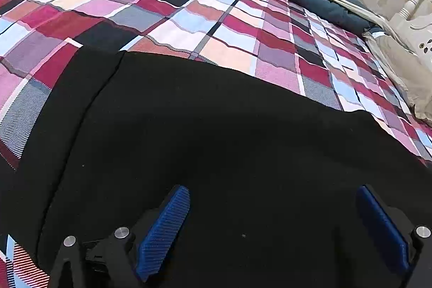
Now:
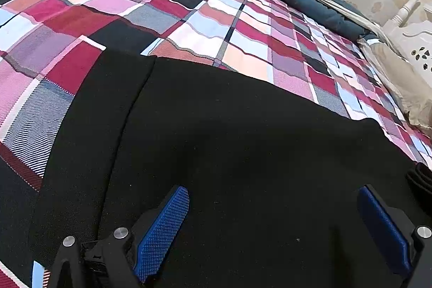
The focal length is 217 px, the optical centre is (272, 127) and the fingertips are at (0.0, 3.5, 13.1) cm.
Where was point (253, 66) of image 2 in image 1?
[235, 58]
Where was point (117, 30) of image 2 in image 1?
[101, 31]
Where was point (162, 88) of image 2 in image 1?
[126, 80]
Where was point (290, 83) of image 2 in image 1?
[274, 74]
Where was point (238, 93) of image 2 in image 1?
[206, 84]
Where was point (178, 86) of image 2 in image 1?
[142, 78]
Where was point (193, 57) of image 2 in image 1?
[170, 52]
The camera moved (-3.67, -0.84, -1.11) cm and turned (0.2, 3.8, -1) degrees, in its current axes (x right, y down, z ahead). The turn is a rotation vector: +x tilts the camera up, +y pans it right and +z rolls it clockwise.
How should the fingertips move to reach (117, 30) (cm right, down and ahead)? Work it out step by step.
In image 1: (101, 31)
Lens distortion: too large to triangulate
Depth by eye ~ 15.9 cm
Right of the camera ~ -15.4 cm
Down from the camera ~ -9.7 cm
From the fingertips = (right, down, depth) - fingertips = (-15.4, -9.7, 15.9) - (0.0, 3.5, 13.1) = (-15.4, -13.2, 2.8) cm
Is that point where the fingertips would close? no
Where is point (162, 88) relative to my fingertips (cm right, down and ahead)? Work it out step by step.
In image 1: (126, 80)
Lens distortion: too large to triangulate
Depth by eye ~ 13.0 cm
Right of the camera ~ -7.4 cm
Down from the camera ~ -2.6 cm
From the fingertips = (right, down, depth) - fingertips = (-7.4, -2.6, 13.0) - (0.0, 3.5, 13.1) = (-7.4, -6.1, -0.1) cm
Is that point where the fingertips would close? no
